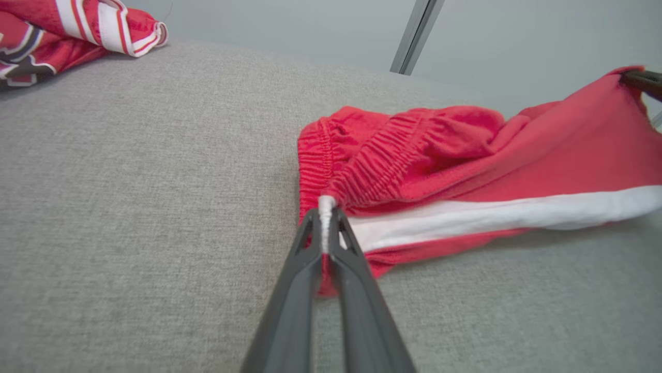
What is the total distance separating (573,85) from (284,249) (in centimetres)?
102.6

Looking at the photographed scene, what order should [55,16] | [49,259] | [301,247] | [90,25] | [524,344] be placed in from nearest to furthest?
[301,247] → [49,259] → [524,344] → [55,16] → [90,25]

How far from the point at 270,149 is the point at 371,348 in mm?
141

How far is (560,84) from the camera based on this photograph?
2.422ft

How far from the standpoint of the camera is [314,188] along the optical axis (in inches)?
4.64

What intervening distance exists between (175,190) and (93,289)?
0.055m

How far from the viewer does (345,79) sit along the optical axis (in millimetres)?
294

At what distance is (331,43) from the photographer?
59.3cm

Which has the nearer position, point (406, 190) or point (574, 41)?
point (406, 190)

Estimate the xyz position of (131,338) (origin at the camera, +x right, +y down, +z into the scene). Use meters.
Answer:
(-0.075, 0.059, 0.093)

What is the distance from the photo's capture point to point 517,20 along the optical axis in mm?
600

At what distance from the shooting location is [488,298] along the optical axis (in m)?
0.135

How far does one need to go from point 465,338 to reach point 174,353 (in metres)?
0.126

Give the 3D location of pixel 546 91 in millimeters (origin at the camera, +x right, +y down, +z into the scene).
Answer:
(655, -267, 752)

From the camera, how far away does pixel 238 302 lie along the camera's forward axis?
0.355 ft

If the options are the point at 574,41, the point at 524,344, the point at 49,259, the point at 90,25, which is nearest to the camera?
the point at 49,259

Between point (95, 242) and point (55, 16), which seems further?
point (55, 16)

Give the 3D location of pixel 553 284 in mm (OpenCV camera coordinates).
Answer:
(136, 64, 151)

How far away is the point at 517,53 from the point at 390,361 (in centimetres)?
86.2

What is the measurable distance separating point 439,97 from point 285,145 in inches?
8.98

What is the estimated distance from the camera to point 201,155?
0.514ft

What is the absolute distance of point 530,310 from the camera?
136 mm

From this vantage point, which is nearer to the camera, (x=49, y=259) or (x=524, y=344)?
(x=49, y=259)
